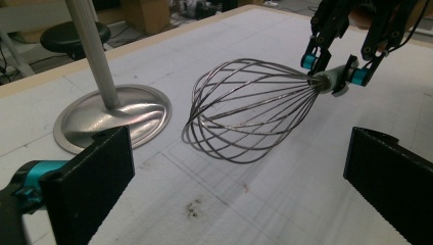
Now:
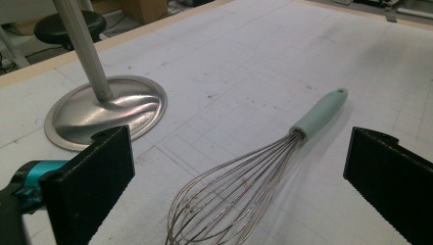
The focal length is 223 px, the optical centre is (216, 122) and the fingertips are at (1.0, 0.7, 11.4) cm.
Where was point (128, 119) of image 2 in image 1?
[134, 126]
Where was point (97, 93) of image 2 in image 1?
[105, 100]
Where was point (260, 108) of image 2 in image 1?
[261, 118]
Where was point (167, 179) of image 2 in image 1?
[172, 184]
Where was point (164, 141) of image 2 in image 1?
[169, 147]
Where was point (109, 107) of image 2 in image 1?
[117, 114]
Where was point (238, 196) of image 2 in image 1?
[240, 201]
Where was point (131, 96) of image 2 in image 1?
[137, 104]
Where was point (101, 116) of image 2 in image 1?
[109, 123]
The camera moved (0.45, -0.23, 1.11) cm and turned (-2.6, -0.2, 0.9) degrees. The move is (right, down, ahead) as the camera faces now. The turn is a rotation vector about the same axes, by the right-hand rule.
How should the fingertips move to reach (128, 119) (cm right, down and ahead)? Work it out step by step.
Same point in image 1: (134, 126)
Lens distortion: small
Without the rotation = (134, 126) rotated by (2.6, 0.2, -0.9) degrees = (135, 117)
Disparity in x = 135 - 128 = 7 px, too small to triangulate
Depth ≈ 26.4 cm
Right of the camera ≈ -10.6 cm
Down from the camera ≈ -0.3 cm
From the fingertips = (right, down, depth) - fingertips = (-10.6, -0.3, 26.4) - (1.0, 0.7, 11.4) = (-11.6, -1.0, 15.0) cm
Would the fingertips close on that exact spot? no
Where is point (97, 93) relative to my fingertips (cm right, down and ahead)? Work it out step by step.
Same point in image 1: (105, 100)
Lens distortion: small
Without the rotation = (105, 100) rotated by (2.6, 0.2, -0.9) degrees = (105, 92)
Disparity in x = 105 - 97 = 8 px, too small to triangulate
Depth ≈ 26.7 cm
Right of the camera ≈ -14.4 cm
Down from the camera ≈ -3.5 cm
From the fingertips = (right, down, depth) - fingertips = (-14.4, -3.5, 26.7) - (1.0, 0.7, 11.4) = (-15.4, -4.2, 15.3) cm
Would the fingertips close on that exact spot? no
